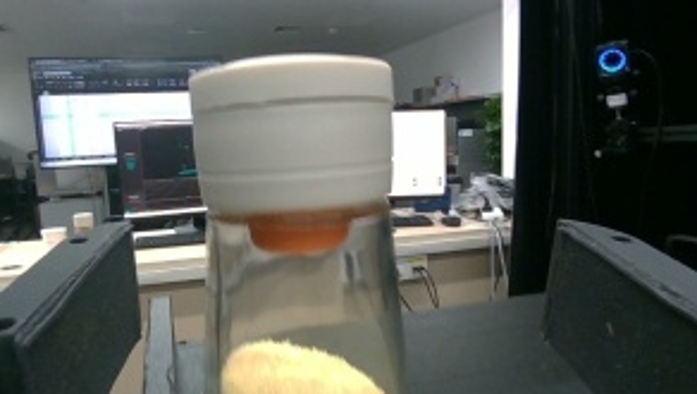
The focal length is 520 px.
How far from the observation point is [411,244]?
4.812ft

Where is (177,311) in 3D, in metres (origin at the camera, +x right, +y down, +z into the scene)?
(-0.436, 0.293, 1.280)

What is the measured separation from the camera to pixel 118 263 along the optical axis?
88mm

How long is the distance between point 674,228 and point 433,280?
0.592 m

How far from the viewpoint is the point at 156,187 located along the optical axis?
1.553 m

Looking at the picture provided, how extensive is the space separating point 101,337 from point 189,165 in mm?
1567

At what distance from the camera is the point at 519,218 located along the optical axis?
1314mm

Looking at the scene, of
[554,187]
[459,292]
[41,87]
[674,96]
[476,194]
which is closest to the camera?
[674,96]

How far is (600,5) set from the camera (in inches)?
47.61

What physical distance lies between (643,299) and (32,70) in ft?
13.167

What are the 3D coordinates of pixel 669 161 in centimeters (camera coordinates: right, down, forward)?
(65.7, -7.3, 112.9)

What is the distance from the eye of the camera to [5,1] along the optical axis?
347.6 cm

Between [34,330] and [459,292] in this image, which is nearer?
[34,330]

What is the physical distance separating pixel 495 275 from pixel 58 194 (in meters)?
3.125

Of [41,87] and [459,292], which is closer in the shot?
[459,292]

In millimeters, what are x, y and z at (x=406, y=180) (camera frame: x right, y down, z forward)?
(247, -70, 2278)

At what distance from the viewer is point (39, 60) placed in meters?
3.341

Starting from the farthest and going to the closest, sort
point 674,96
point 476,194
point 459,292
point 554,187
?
point 476,194
point 459,292
point 554,187
point 674,96

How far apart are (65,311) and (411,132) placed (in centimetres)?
223.2

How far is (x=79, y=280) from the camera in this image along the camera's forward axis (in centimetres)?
7.5

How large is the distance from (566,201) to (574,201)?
0.049 ft

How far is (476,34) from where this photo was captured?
4.701 m

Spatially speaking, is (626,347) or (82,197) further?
(82,197)
